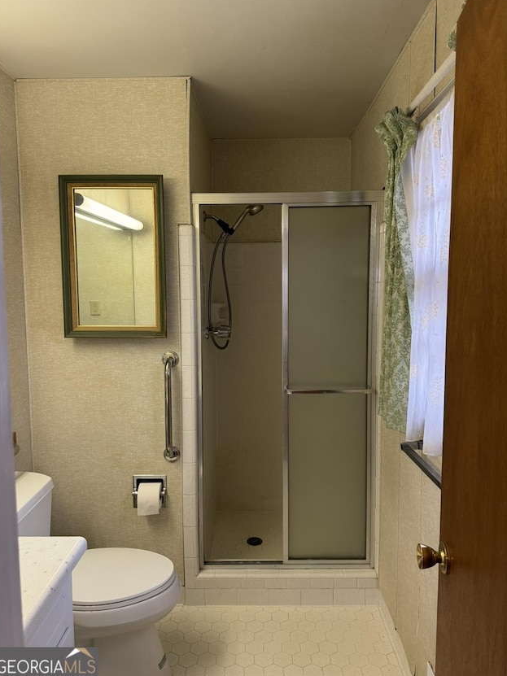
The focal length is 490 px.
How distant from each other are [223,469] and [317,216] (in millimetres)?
1861

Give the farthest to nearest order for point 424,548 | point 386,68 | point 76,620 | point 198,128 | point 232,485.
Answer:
point 232,485, point 198,128, point 386,68, point 76,620, point 424,548

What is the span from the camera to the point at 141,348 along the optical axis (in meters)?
2.32

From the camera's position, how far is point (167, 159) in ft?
7.35

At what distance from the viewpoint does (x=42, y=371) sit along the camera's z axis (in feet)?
7.68

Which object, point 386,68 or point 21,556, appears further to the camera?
point 386,68

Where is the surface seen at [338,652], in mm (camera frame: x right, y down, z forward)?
(362, 1334, 2073)

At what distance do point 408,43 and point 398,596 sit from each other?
2.25m

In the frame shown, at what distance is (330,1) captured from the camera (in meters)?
1.60

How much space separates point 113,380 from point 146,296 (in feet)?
1.46

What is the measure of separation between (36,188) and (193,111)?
0.83 meters

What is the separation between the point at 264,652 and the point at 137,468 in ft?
3.19

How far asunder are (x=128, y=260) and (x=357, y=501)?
1.62 metres

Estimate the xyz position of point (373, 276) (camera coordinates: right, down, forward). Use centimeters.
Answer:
(58, -29, 234)

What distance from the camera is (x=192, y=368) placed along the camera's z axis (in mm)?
2349

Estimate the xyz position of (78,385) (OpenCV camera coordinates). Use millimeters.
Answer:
(-841, 227, 2345)

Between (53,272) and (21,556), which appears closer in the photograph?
(21,556)

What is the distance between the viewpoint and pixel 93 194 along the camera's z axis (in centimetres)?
221

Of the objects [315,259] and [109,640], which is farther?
[315,259]

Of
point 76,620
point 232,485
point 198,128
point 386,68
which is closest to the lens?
point 76,620

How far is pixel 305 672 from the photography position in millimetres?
1963

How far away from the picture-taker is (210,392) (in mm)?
3042

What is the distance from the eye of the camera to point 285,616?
233 cm
